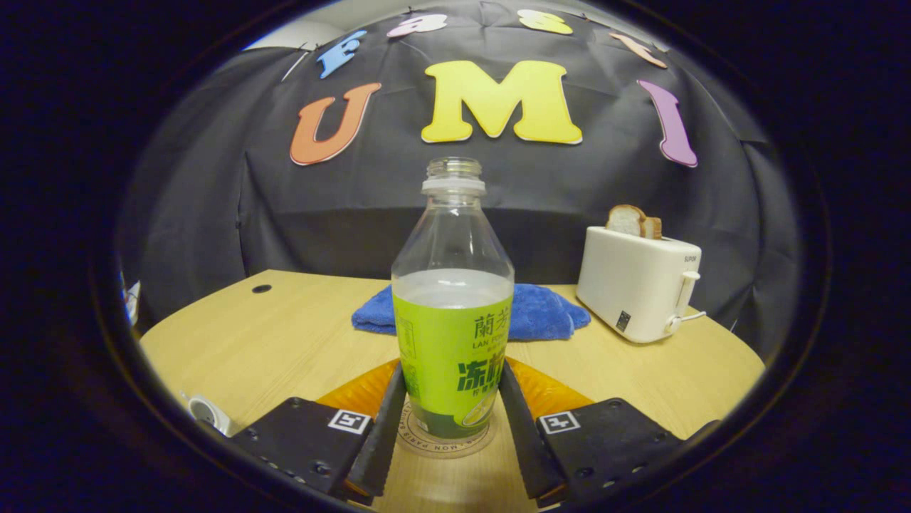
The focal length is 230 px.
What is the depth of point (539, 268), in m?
0.474
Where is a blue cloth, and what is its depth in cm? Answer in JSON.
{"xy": [549, 318], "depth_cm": 30.4}
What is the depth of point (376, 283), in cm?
49.9
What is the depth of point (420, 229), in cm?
10.2
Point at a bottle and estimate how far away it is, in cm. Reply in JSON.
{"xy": [453, 276], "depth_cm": 9.1}
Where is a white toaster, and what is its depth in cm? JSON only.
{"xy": [637, 276], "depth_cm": 24.1}
